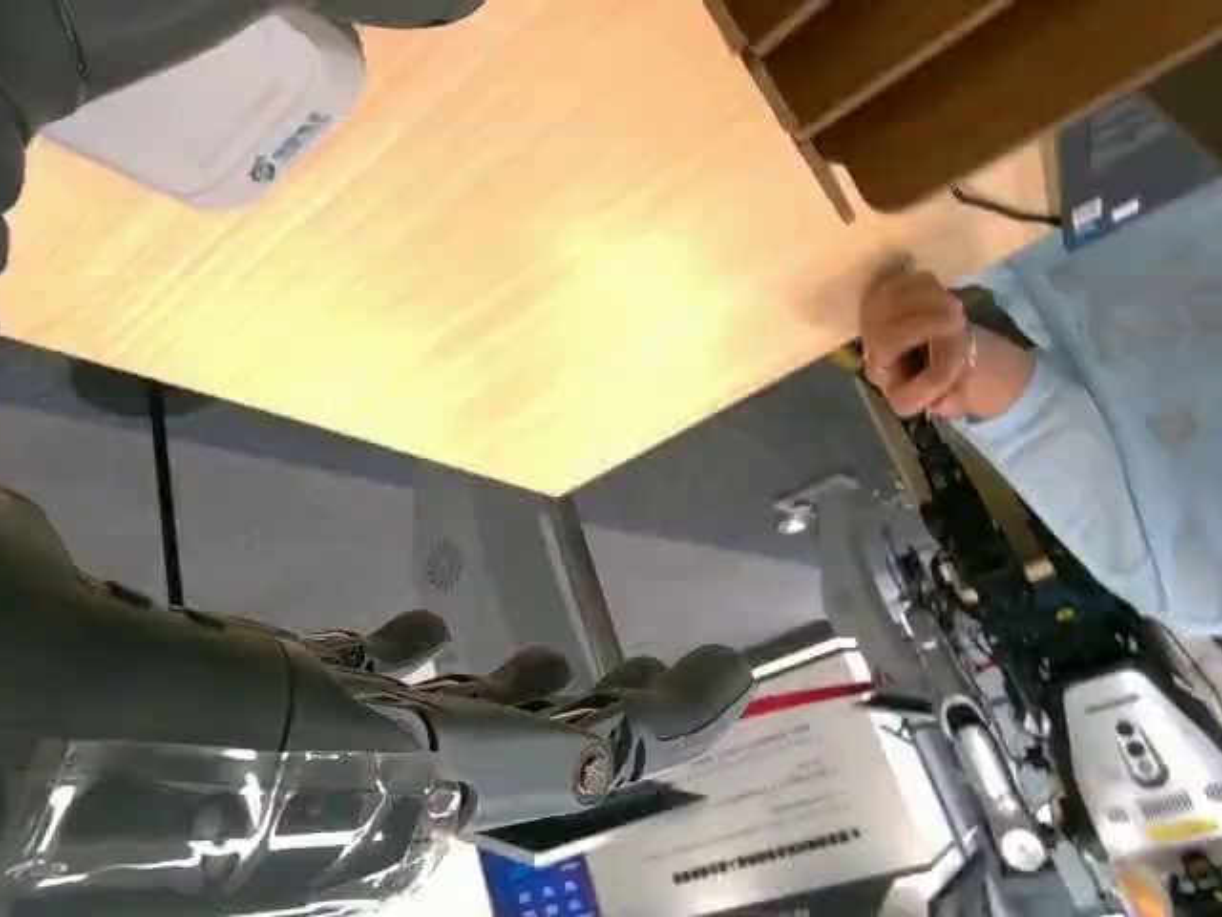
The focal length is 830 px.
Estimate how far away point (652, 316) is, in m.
0.504
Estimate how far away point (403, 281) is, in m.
0.402
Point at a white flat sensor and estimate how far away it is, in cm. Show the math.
Pixel: (210, 106)
Opposite edges: (122, 175), (362, 58)
Size in the image = √((362 − 122)² + (175 − 58)²) = 267 px
True size ≈ 8.8 cm
Depth = focal length × true size ÷ size in the image = 830 × 8.8 ÷ 267 = 27.4 cm
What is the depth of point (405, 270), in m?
0.394
